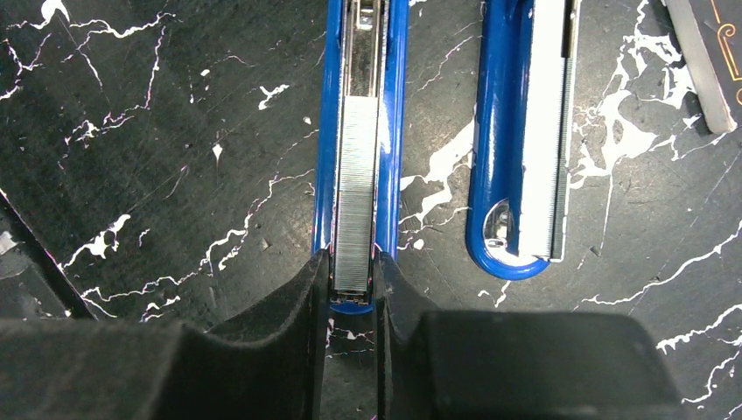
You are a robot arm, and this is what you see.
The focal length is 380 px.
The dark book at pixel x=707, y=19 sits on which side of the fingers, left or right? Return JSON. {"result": "right"}
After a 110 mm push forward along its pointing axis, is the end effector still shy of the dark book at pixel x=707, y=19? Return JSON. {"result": false}
